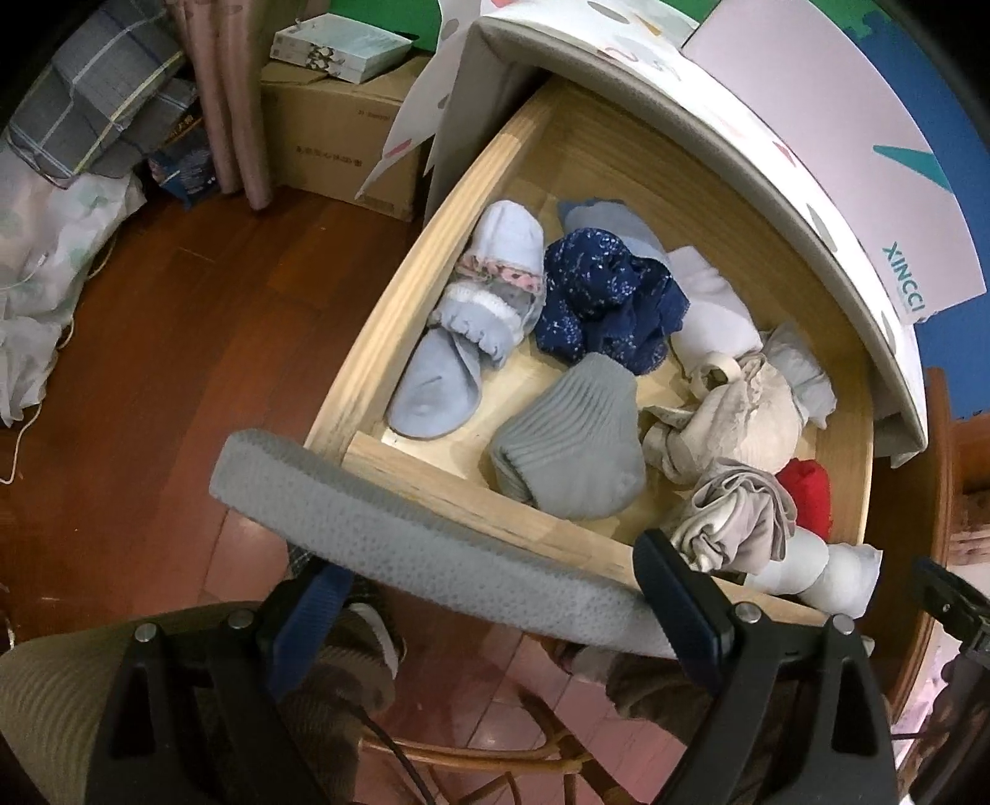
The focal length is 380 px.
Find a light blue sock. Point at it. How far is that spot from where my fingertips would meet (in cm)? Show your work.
Where the fingertips would meet: pixel (487, 524), depth ≈ 13.1 cm
Light blue sock: pixel (446, 378), depth ≈ 18.6 cm
Forward = object depth - fingertip depth = 18.6 - 13.1 = 5.5 cm
Right of the fingertips ≈ -2.0 cm
Down from the fingertips ≈ -5.8 cm
Straight-line distance = sqrt(forward^2 + right^2 + down^2) = sqrt(5.5^2 + (-2.0)^2 + (-5.8)^2) = 8.2 cm
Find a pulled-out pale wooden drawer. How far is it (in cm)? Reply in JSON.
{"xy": [396, 347], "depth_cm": 13.3}
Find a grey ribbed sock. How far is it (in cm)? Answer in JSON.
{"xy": [570, 446], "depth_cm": 17.3}
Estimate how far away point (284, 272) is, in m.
0.503
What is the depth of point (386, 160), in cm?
23.0
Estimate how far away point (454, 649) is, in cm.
48.8
